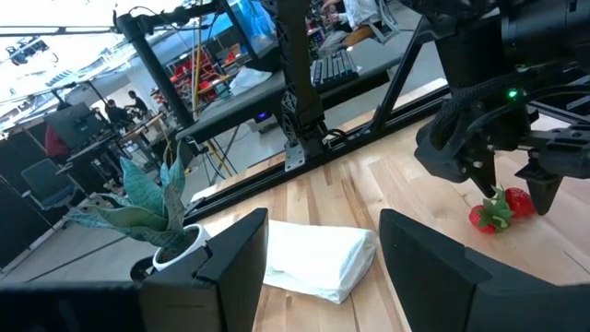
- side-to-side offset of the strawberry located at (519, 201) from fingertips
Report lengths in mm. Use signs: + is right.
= +231
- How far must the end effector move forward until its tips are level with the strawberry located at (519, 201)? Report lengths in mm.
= 195
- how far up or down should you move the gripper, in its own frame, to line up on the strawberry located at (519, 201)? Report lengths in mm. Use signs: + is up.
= -88
